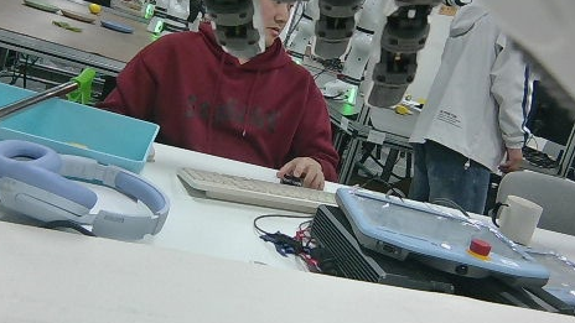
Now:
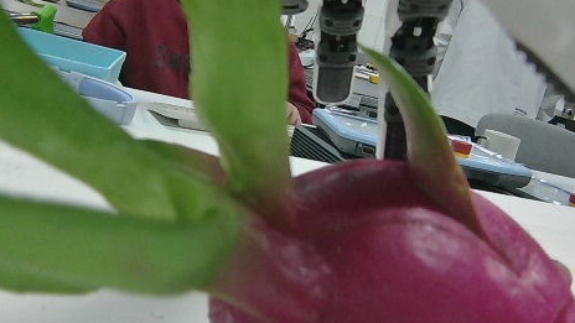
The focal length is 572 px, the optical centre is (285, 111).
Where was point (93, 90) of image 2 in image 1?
[128, 186]
